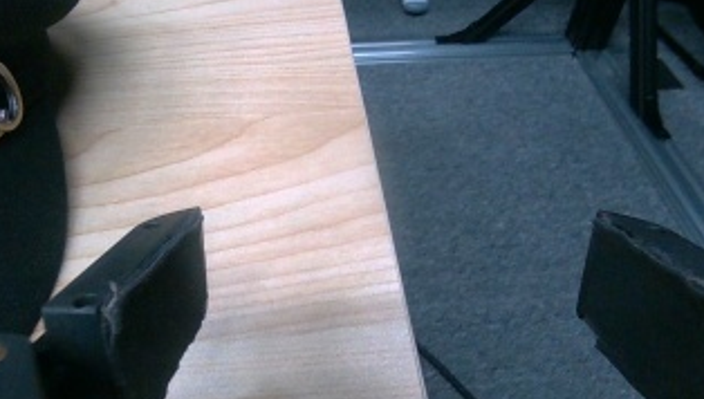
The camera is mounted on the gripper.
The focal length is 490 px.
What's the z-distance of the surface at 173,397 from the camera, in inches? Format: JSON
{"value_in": 4.4}

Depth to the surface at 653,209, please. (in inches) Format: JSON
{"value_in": 36.8}

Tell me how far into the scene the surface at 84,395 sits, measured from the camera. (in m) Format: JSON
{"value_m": 0.064}

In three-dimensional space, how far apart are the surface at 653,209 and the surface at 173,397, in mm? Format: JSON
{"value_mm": 1028}

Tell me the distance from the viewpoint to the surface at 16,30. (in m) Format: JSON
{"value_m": 0.135}

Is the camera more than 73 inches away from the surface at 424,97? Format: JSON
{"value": false}

